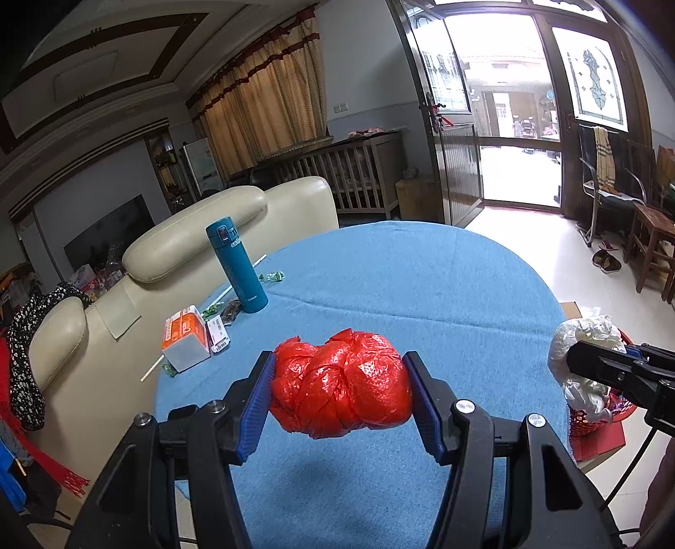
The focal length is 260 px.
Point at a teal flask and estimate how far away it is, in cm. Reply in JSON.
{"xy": [236, 264], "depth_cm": 52.5}
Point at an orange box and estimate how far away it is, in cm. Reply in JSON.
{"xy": [186, 337], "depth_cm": 44.4}
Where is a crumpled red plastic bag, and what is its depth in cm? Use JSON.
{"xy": [341, 381], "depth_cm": 10.1}
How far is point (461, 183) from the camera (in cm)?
180.3
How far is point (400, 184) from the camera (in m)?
2.164
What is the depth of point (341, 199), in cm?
236.9
